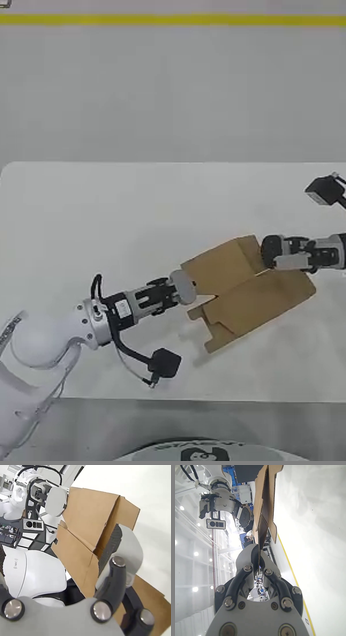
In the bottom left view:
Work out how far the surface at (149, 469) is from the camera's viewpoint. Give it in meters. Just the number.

0.333

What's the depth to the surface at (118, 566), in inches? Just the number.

3.3

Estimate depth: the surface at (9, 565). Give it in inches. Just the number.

14.1

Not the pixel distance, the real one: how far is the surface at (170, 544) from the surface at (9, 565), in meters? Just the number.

0.440

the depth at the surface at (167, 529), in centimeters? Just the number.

28.5

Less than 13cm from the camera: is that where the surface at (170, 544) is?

Nope

